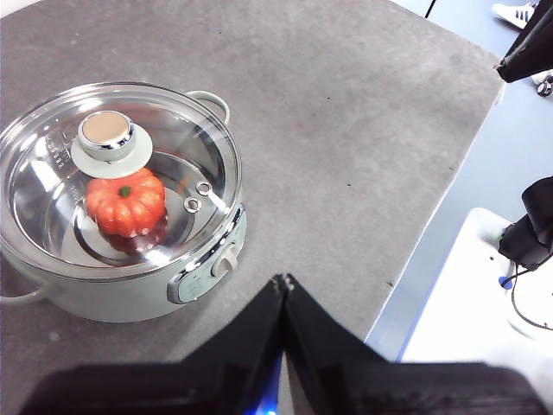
Question: Who is nearer to the camera, the orange pumpkin at (125, 201) or the pot at (122, 286)?
a: the pot
b: the orange pumpkin
Answer: a

Question: Tell me how far into the scene pixel (430, 395) sits, measured from the camera.
a: 0.052 m
b: 0.074 m
Answer: a

Question: i need the depth for pixel (464, 301)
a: 0.170 m
b: 0.294 m
c: 0.509 m
Answer: c

Question: distance camera pixel (22, 382)
a: 0.653 m
b: 0.162 m
c: 0.410 m
d: 0.257 m
Answer: c

Question: Pixel (314, 368) is how far from the camera?
a: 0.214 m
b: 0.076 m
c: 0.128 m
d: 0.357 m
Answer: b

Question: camera to pixel (180, 44) distance pls
a: 1.273 m
b: 0.715 m
c: 0.225 m
d: 0.401 m
Answer: b

